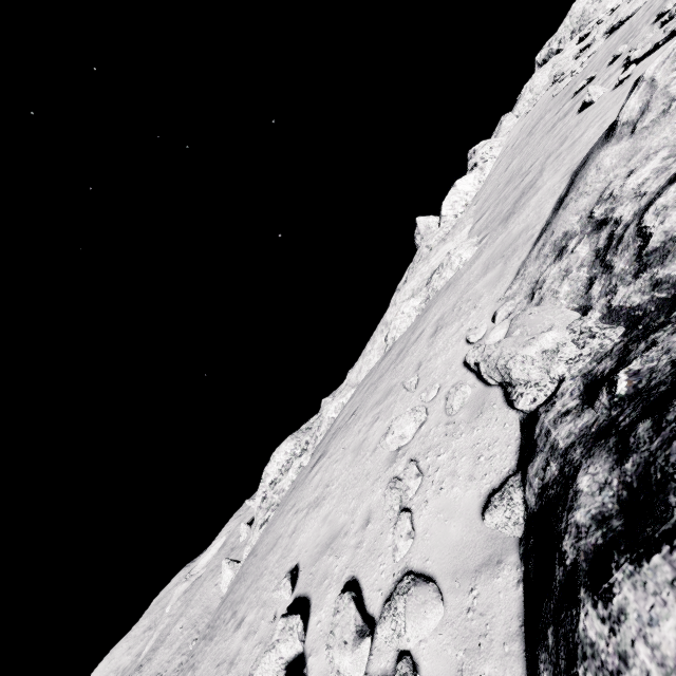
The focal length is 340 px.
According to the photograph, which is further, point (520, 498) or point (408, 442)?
point (408, 442)

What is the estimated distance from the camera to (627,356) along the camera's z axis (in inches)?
140

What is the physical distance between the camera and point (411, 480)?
5.77 meters

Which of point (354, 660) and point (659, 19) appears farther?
point (659, 19)

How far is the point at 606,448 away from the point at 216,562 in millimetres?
89506

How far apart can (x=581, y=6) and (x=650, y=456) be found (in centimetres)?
7743

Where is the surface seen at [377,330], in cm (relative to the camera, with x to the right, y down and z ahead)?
(209, -42, 1781)

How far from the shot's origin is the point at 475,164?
24422mm

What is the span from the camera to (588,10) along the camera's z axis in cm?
4862

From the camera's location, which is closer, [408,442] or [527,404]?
[527,404]

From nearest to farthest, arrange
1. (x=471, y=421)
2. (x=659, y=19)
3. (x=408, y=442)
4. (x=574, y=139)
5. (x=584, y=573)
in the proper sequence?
(x=584, y=573) < (x=471, y=421) < (x=408, y=442) < (x=574, y=139) < (x=659, y=19)

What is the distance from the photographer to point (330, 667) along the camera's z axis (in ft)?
14.5

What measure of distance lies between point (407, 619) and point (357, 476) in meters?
3.95

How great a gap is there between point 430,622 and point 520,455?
90.7 inches

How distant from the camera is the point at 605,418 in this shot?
3174mm

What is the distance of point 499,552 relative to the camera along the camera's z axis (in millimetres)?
3934

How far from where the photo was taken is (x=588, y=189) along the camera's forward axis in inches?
257

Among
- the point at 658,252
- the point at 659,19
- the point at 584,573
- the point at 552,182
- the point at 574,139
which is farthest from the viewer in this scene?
the point at 659,19

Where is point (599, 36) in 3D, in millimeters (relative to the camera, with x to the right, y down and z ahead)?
(16242, -18736, 21000)

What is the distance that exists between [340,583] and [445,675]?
265cm

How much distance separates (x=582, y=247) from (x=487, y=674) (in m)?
5.91

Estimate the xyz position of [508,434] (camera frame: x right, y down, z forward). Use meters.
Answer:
(2.52, 1.43, 5.00)

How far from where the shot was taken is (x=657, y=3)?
50.2 feet
